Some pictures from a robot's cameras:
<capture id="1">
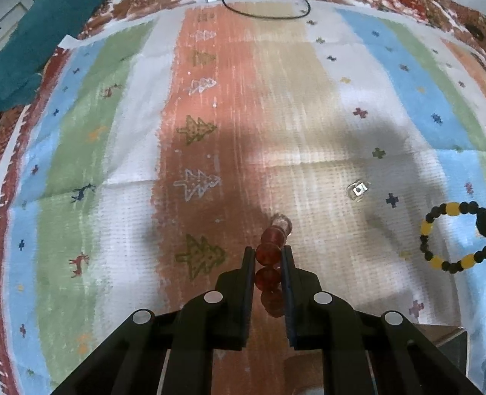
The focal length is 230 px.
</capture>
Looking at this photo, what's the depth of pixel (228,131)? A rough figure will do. Approx. 0.23 metres.
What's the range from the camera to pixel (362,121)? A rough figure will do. Approx. 0.23 metres.
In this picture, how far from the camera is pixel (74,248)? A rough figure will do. Approx. 0.19 metres.
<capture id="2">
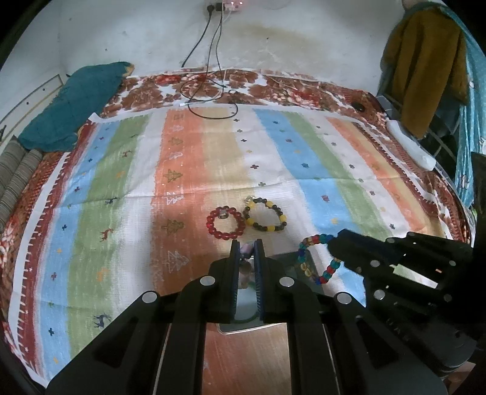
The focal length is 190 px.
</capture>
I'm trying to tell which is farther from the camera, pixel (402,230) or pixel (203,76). Pixel (203,76).
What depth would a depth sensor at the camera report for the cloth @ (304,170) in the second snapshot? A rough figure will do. Approx. 0.46 metres.
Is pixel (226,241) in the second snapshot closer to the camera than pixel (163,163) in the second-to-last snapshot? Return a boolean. False
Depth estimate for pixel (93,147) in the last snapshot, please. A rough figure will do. Approx. 0.42 metres.
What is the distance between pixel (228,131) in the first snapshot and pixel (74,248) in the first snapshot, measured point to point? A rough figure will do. Approx. 0.21 metres.
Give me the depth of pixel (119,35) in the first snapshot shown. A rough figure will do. Approx. 0.35 metres.
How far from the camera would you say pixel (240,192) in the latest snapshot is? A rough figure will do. Approx. 0.39 metres.
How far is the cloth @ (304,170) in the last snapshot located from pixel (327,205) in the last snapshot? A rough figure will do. Approx. 0.11 metres.
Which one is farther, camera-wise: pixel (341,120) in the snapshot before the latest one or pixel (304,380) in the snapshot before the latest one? Pixel (341,120) in the snapshot before the latest one.
